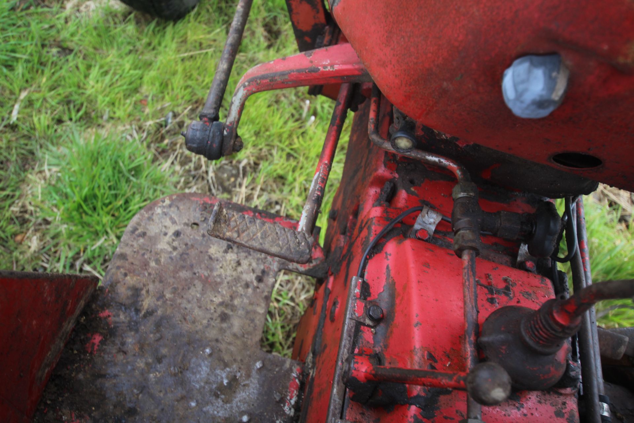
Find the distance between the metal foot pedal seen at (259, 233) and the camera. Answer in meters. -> approximately 0.772 m
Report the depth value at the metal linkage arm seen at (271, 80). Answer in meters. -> approximately 0.820 m
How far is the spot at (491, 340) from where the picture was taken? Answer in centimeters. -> approximately 56.2 cm
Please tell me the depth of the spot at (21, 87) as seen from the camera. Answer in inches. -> approximately 48.1 in
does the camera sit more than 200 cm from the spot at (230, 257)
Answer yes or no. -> no
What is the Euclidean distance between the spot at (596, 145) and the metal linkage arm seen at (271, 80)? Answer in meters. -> approximately 0.471 m
